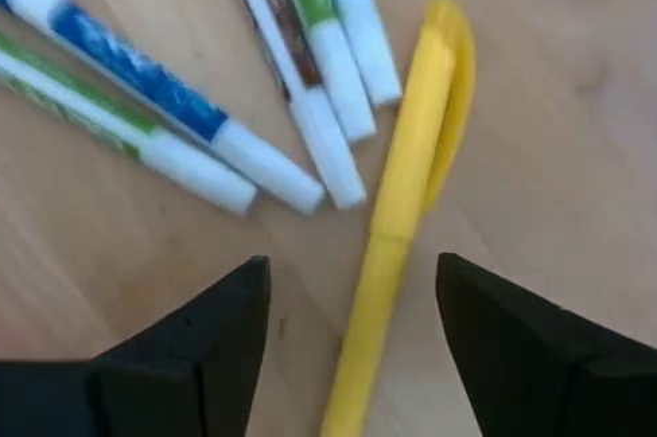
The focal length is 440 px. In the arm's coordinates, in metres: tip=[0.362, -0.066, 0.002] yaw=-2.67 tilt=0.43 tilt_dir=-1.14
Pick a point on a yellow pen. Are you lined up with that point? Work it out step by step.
Yellow pen: at (393, 244)
Where the gripper would land: (349, 269)
Offset right in the image ≈ 0.010 m
Offset up in the image ≈ 0.007 m
Image right, in the arm's axes = (cos(yaw), sin(yaw)) = (cos(-2.67), sin(-2.67)) = (-0.891, -0.454)
Image up, in the arm's axes = (-sin(yaw), cos(yaw)) = (0.454, -0.891)
Move = offset right × image right + offset up × image up = 0.010 × (-0.891, -0.454) + 0.007 × (0.454, -0.891) = (-0.006, -0.011) m
Target = tip + move = (0.362, -0.066) + (-0.006, -0.011) = (0.356, -0.077) m
Length of the move = √((-0.006)² + (-0.011)²) = 0.013 m
Lined up (within 0.02 m)? 0.013 < 0.02, so yes
